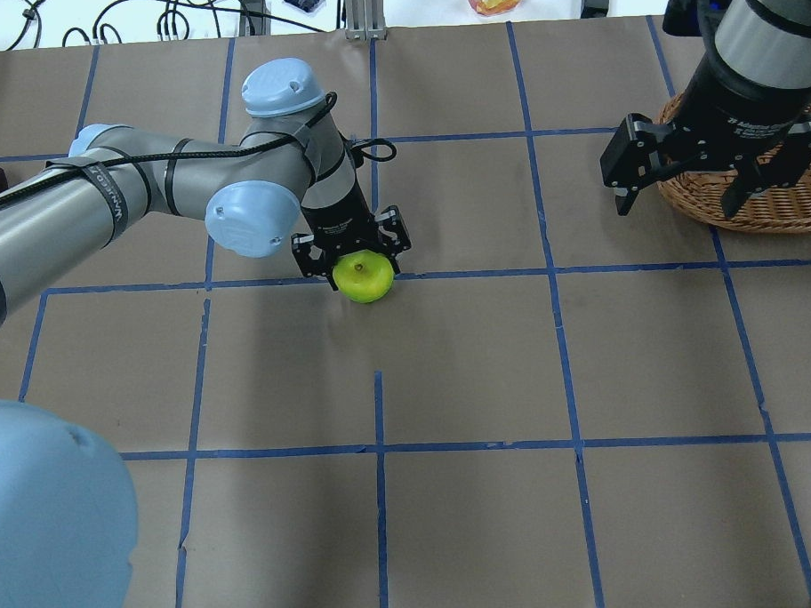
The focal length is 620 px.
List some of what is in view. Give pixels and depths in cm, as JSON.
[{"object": "aluminium frame post", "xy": [364, 1], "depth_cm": 99.5}]
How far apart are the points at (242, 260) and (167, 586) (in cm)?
43.2
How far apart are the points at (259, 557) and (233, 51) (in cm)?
81.9
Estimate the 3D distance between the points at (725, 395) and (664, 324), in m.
0.113
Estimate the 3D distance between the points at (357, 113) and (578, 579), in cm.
72.9
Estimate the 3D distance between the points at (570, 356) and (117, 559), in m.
0.668
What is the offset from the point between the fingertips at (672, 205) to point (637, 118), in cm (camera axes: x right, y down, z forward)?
-6.8, -5.6, -8.2
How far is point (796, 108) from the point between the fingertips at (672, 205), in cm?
16.1
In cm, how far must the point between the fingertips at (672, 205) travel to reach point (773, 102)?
16.3
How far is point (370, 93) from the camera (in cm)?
102.7
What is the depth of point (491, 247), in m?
0.897
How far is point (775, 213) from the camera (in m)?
0.870
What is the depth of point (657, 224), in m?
0.898
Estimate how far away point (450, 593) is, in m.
0.713
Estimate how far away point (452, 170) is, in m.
0.951
